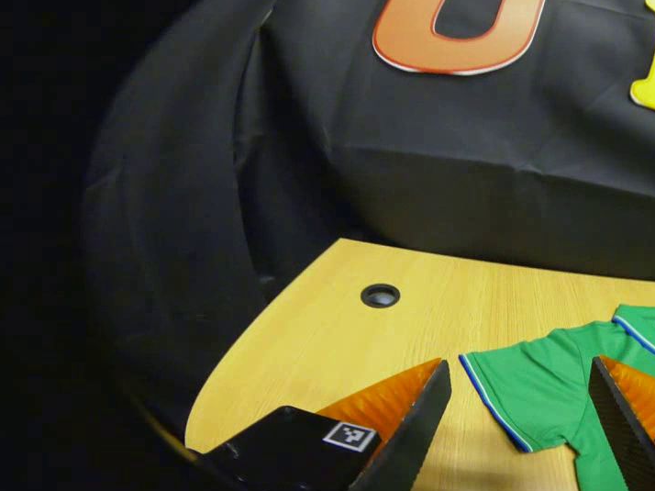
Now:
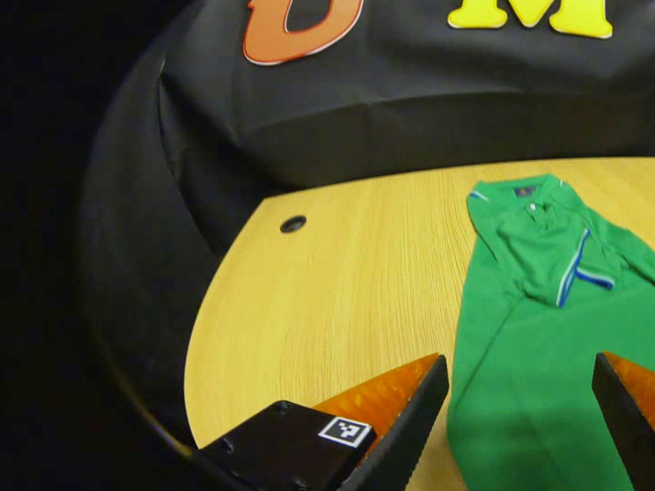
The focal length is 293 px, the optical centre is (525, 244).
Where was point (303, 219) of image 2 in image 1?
[394, 292]
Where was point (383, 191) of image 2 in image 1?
[500, 282]
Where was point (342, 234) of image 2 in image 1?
[448, 335]
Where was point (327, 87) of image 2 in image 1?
[468, 129]
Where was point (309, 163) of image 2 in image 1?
[412, 217]
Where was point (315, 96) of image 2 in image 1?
[447, 135]
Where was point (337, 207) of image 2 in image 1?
[441, 289]
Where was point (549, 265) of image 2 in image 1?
out of view
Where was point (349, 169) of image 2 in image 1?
[460, 240]
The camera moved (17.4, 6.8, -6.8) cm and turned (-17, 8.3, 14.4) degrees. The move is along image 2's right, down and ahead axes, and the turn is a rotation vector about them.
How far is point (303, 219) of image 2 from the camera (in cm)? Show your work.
Match in image 1: (394, 292)
Lens distortion: too large to triangulate
Depth ≈ 42.8 cm
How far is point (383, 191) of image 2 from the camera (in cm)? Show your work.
Match in image 1: (500, 282)
Lens distortion: too large to triangulate
Depth ≈ 51.8 cm
